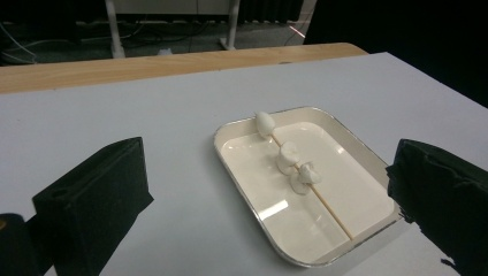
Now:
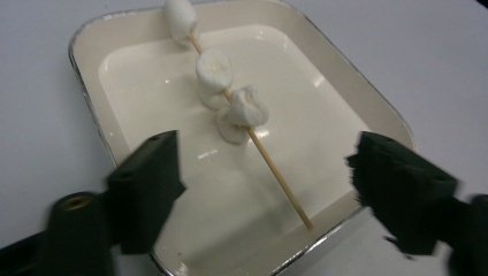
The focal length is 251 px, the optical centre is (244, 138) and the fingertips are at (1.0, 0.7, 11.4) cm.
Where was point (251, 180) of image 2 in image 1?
[313, 215]
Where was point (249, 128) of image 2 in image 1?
[311, 184]
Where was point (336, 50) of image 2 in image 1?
[355, 136]
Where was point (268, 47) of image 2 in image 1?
[311, 136]
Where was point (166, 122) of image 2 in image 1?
[260, 182]
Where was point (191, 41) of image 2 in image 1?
[271, 136]
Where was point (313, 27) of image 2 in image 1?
[339, 123]
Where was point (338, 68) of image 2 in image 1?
[357, 147]
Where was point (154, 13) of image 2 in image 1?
[249, 120]
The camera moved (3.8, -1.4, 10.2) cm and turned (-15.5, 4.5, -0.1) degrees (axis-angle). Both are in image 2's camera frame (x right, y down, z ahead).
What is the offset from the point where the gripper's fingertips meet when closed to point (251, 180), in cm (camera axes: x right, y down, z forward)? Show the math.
In image 1: (313, 215)
Lens distortion: small
Corrected for the turn = (313, 215) rotated by (15.5, -4.5, 0.1) degrees = (290, 144)
Shift in x = 290 − 251 = 39 px
Pixels from centre = 290 − 244 = 46 px
Depth = (focal length × move right − pixels from centre × move ahead) / shift = (251 × 3.8 − 46 × 10.2) / 39 = (953.8 − 469.2) / 39 = 484.6 / 39 = 12.4 cm
Right of the camera = (x − centre x) × depth / focal length = (251 − 244) × 12.4 / 251 = 0.3 cm
Down from the camera = (y − centre y) × depth / focal length = (180 − 138) × 12.4 / 251 = 2.1 cm
Offset = (right, down, depth) − fingertips = (0.3, 2.1, 12.4) − (1.0, 0.7, 11.4) = (-0.7, 1.4, 1.0) cm
Between the fingers? maybe
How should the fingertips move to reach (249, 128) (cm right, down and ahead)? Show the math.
In image 1: (311, 184)
Lens distortion: small
Corrected for the turn = (311, 184) rotated by (15.5, -4.5, 0.1) degrees = (289, 115)
Shift in x = 289 − 249 = 40 px
Pixels from centre = 289 − 244 = 45 px
Depth = (focal length × move right − pixels from centre × move ahead) / shift = (251 × 3.8 − 45 × 10.2) / 40 = (953.8 − 459) / 40 = 494.8 / 40 = 12.4 cm
Right of the camera = (x − centre x) × depth / focal length = (249 − 244) × 12.4 / 251 = 0.2 cm
Down from the camera = (y − centre y) × depth / focal length = (128 − 138) × 12.4 / 251 = -0.5 cm
Offset = (right, down, depth) − fingertips = (0.2, -0.5, 12.4) − (1.0, 0.7, 11.4) = (-0.8, -1.2, 1.0) cm
Between the fingers? maybe
